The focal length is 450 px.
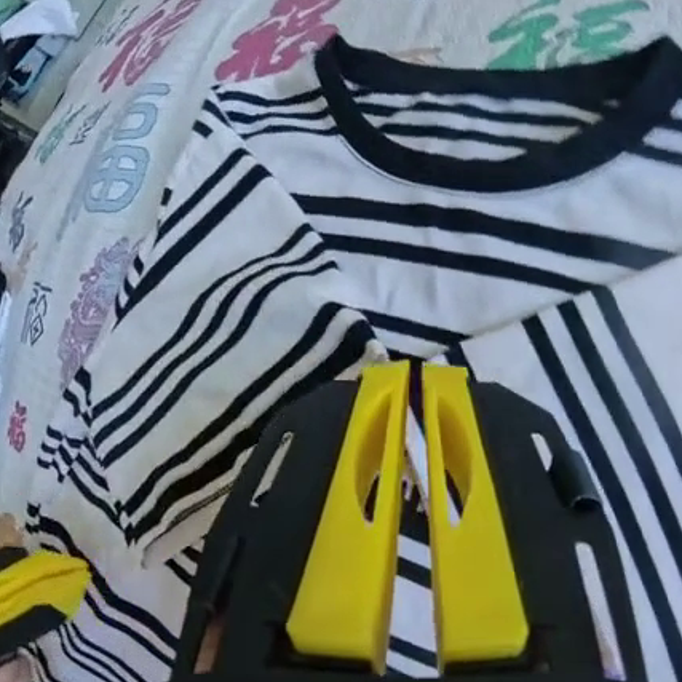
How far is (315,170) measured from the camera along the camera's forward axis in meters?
0.265

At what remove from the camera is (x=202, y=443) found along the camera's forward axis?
0.847 ft

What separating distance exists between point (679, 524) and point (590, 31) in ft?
0.900

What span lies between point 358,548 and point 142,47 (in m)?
0.665

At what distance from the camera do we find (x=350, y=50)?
26.4cm

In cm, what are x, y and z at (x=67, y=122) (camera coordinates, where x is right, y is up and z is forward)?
(-39.9, 31.3, 55.1)

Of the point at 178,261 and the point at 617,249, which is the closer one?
the point at 617,249

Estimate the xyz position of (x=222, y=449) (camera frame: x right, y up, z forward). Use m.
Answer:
(-0.069, -0.060, 0.249)

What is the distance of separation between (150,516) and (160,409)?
2.72 inches

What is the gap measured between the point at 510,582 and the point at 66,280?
45.3 cm

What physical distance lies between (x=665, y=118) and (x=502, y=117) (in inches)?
3.31

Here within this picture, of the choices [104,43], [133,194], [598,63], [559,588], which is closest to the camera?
[559,588]

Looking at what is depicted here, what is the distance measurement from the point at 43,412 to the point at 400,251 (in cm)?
35.9

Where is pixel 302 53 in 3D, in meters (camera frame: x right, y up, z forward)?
(-0.038, 0.229, 0.323)

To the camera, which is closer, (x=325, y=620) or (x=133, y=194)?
(x=325, y=620)

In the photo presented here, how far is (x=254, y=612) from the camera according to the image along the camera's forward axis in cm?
6.1

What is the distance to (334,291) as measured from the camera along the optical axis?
237 millimetres

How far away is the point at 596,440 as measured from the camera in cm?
16.0

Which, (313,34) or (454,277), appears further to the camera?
(313,34)

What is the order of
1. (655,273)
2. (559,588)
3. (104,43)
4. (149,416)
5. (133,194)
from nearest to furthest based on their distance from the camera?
(559,588), (655,273), (149,416), (133,194), (104,43)

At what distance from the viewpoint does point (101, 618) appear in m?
0.276

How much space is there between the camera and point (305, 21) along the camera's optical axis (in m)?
0.336

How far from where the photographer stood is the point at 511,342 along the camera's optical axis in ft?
0.603
